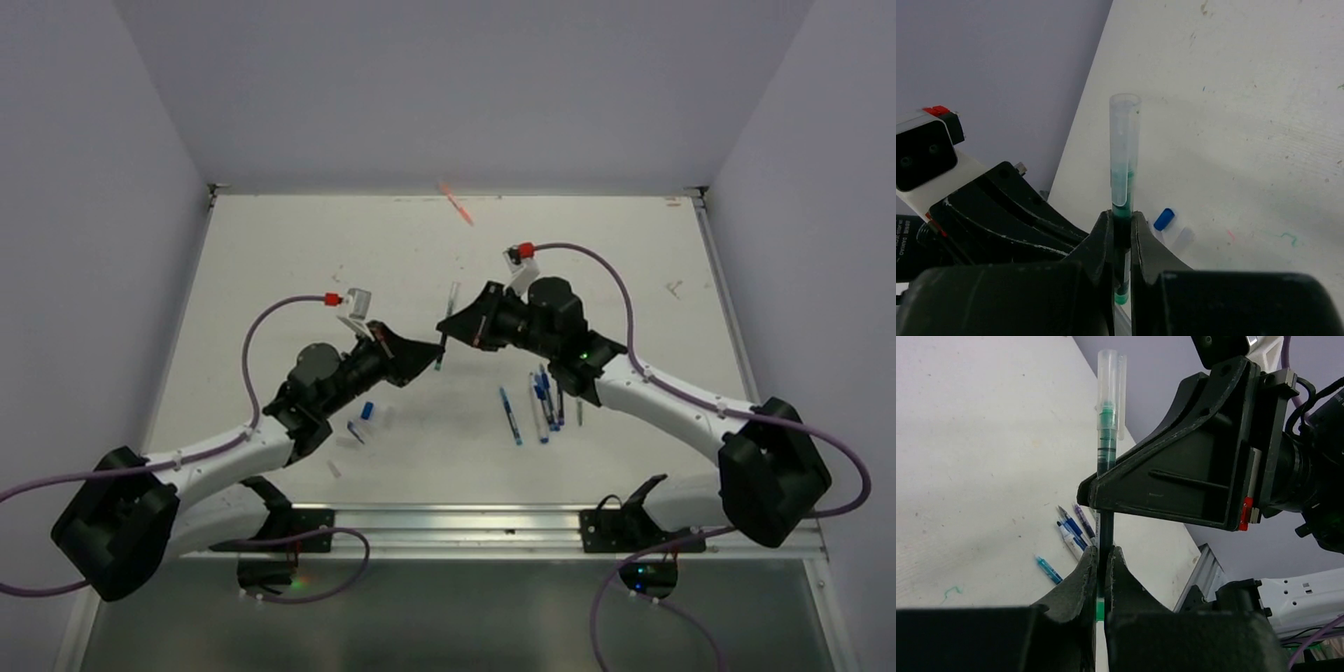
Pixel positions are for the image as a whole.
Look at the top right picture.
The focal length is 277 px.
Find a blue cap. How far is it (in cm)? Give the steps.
Location: (1163, 220)
Edge pixels: (1157, 230), (1171, 210)
Apparent size = sqrt((1171 - 1157)^2 + (230 - 210)^2) = 24 px
True size ≈ 3.4 cm
Distance = focal length * true size / apparent size = 277 * 3.4 / 24 = 39.2 cm
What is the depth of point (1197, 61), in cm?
39.2
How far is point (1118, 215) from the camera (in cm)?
12.4
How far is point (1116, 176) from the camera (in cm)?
10.7
